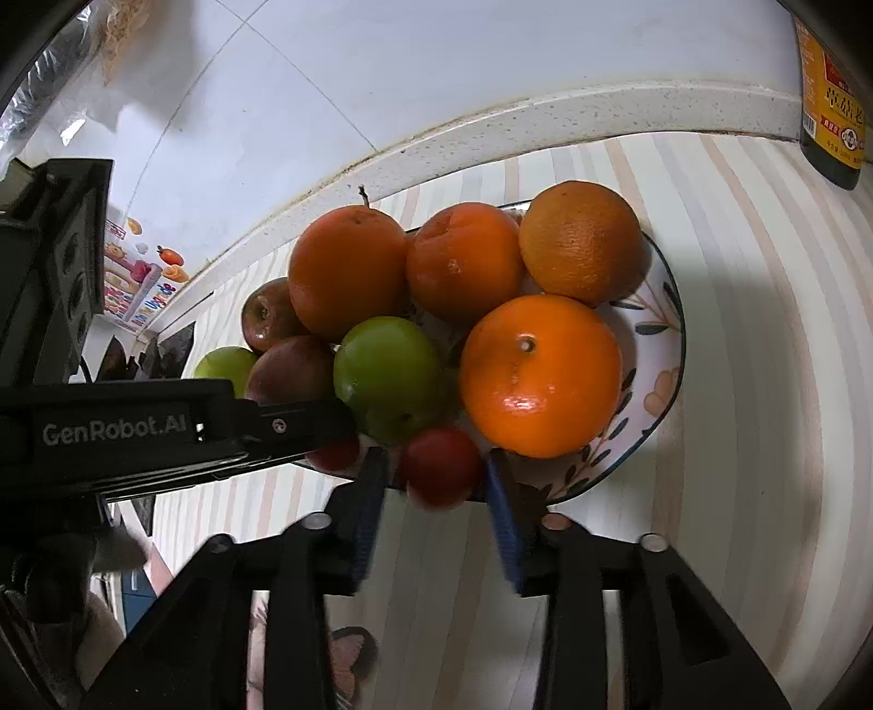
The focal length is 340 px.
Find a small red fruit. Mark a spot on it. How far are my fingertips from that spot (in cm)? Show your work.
Where the fingertips would meet: at (436, 464), depth ≈ 12.9 cm
Small red fruit: at (441, 464), depth ≈ 11.4 cm
Ahead = object depth - fingertip depth = 11.4 - 12.9 = -1.5 cm
Right of the fingertips ≈ 0.1 cm
Down from the fingertips ≈ -0.4 cm
Total distance = √(ahead² + right² + down²) = √((-1.5)² + 0.1² + (-0.4)²) = 1.6 cm
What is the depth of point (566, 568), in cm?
5.7
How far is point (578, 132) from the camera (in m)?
0.20
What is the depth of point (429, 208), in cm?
26.0
